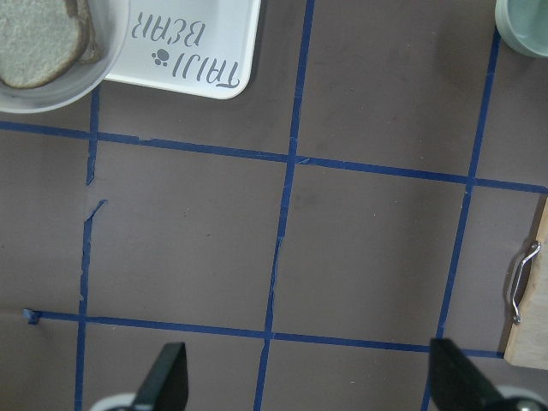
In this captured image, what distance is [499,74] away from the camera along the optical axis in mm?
500

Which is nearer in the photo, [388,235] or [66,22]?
[66,22]

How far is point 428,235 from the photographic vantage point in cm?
52.9

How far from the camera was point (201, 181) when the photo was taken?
49.9 centimetres

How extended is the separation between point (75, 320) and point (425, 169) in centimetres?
49.8

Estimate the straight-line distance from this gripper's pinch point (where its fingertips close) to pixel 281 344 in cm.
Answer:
40.4

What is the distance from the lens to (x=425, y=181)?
51.7cm

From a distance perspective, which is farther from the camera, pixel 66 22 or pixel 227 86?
pixel 227 86

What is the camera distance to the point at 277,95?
48.9 cm

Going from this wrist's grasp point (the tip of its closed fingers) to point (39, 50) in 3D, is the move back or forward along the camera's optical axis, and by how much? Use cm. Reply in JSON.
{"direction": "forward", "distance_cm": 16.6}

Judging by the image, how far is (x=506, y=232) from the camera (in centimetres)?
53.4

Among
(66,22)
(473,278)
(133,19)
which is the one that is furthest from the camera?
(473,278)

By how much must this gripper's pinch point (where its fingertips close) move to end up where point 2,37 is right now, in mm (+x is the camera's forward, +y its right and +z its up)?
(163, -239, 196)

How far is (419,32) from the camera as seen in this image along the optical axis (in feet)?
1.596

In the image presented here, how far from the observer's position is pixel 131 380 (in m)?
0.536

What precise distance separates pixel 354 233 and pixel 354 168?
0.282 feet

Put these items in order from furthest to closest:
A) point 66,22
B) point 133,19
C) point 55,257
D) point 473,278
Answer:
point 473,278, point 55,257, point 133,19, point 66,22

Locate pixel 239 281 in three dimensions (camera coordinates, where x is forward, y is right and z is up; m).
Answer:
(0.523, -0.053, -0.104)

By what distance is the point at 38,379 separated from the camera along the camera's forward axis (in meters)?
0.529

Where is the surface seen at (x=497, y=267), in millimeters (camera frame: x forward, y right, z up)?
(541, 299, -89)

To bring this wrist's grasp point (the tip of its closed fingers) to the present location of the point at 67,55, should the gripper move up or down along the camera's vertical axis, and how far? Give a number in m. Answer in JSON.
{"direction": "up", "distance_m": 0.183}

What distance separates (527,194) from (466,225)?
0.092 metres

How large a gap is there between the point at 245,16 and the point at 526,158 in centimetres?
40.4

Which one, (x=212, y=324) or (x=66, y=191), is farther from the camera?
(x=212, y=324)

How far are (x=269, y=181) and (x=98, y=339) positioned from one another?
0.308m

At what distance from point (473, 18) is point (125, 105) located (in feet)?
1.443

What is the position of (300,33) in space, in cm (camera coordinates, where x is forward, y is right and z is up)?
(47.9, 2.5, 20.5)
